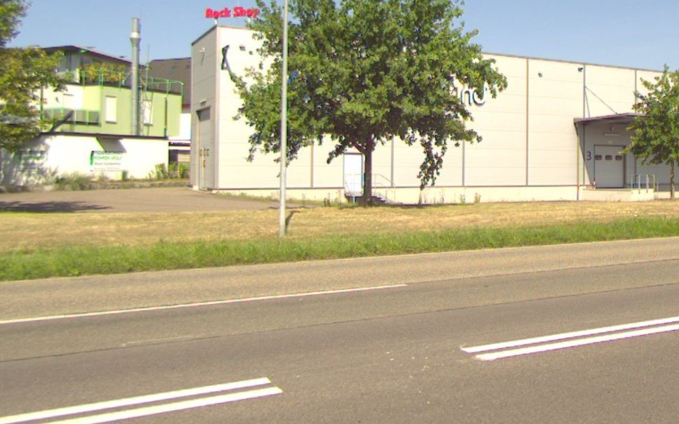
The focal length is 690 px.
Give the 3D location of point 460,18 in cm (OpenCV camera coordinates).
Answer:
(336, -520, 1876)

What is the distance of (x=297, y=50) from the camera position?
1862 centimetres

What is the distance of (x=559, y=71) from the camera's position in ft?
150

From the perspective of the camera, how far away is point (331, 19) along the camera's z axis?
19340mm

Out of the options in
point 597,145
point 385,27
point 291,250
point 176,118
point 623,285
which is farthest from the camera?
point 176,118

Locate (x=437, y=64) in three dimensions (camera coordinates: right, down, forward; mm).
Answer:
(2768, -4006, 19211)

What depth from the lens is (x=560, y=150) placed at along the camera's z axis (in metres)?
46.1

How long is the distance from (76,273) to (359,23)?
41.1 feet

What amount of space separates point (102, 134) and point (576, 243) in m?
40.9

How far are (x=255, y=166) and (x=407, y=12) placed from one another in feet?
65.4

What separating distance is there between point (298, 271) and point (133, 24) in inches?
1993

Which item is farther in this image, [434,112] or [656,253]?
[434,112]

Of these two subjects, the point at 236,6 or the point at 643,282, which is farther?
the point at 236,6

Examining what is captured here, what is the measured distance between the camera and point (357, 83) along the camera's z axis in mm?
21335

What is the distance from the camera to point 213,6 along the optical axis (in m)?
38.4

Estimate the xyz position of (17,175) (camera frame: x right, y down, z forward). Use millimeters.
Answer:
(-20085, -2384, 47306)

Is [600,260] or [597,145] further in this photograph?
[597,145]

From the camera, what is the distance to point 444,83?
18.8 m

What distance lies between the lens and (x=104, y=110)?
54858mm

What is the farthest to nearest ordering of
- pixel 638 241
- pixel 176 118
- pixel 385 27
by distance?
pixel 176 118, pixel 385 27, pixel 638 241

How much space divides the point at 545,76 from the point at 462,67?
94.1ft

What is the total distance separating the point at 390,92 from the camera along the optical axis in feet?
61.0

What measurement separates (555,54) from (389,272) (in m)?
40.1
